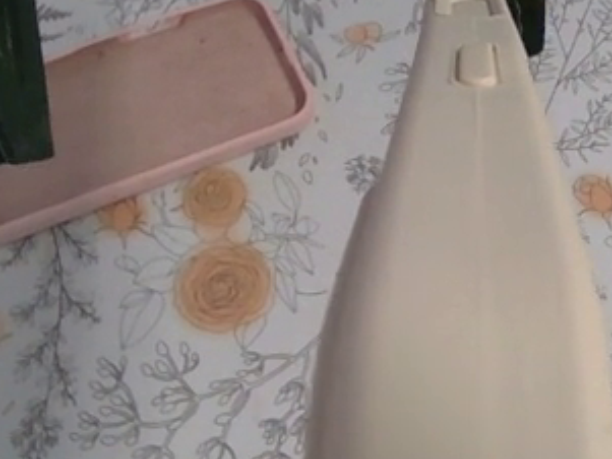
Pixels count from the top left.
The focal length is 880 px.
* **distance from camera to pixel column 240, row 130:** 39.5 centimetres
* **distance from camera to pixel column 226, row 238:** 37.6 centimetres
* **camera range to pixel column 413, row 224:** 6.7 centimetres
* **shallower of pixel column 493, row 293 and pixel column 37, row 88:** pixel column 493, row 293
